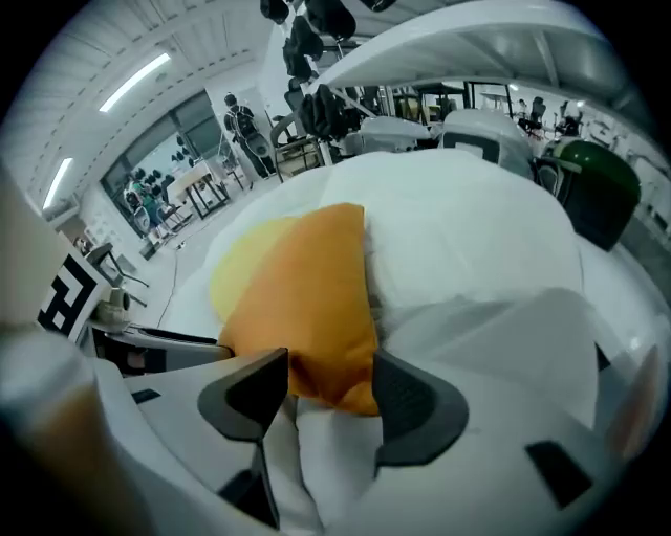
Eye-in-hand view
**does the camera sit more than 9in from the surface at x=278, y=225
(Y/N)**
Y

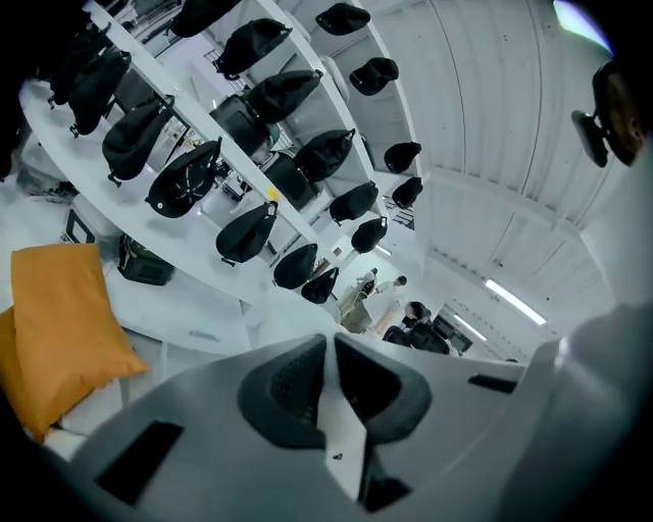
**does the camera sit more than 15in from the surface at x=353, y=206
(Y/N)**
Y

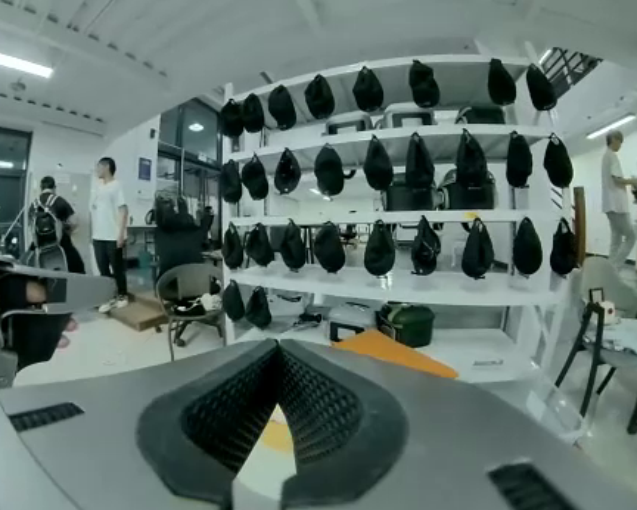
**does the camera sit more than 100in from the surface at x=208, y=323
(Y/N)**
N

